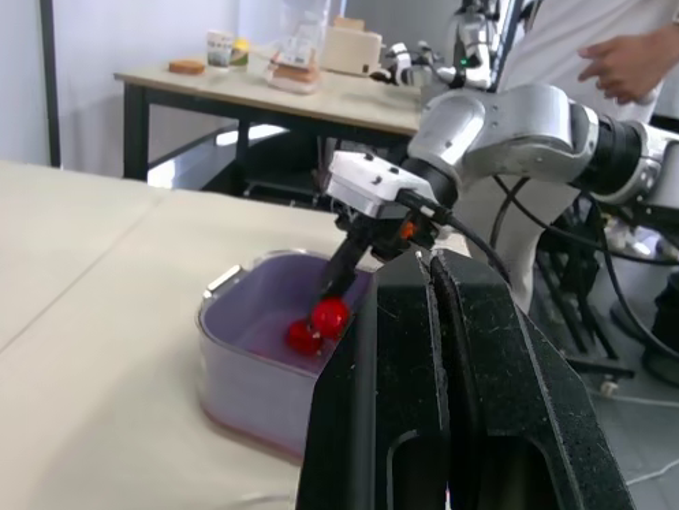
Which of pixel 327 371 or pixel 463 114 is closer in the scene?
pixel 327 371

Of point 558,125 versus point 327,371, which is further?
point 558,125

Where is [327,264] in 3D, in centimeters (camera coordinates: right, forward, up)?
(-0.8, 39.5, -0.6)

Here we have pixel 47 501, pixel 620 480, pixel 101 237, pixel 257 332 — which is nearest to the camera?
pixel 620 480

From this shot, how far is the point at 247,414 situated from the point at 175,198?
41.3 cm

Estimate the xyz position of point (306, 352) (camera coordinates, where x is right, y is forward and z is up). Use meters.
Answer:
(-0.023, 0.403, -0.071)

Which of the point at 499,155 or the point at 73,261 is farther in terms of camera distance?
the point at 73,261

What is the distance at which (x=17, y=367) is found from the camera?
0.391m

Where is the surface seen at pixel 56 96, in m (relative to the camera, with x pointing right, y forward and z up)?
(-0.587, 1.140, 0.331)

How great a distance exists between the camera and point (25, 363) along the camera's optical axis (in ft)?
1.294

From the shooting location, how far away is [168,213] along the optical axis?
649 mm

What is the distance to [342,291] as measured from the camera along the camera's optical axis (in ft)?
1.263

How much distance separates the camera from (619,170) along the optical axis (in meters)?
0.372

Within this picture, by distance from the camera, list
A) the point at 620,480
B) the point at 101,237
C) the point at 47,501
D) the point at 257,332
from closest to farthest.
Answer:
the point at 620,480
the point at 47,501
the point at 257,332
the point at 101,237

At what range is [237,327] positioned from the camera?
397 mm

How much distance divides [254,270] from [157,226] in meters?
0.275

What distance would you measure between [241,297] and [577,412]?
1.122ft

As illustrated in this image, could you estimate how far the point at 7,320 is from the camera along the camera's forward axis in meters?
0.435

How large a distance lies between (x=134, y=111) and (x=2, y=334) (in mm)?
949

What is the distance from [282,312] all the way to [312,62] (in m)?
1.044

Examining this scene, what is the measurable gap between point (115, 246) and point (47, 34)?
0.761m

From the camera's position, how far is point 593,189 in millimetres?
390

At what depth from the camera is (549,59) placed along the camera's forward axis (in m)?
0.909
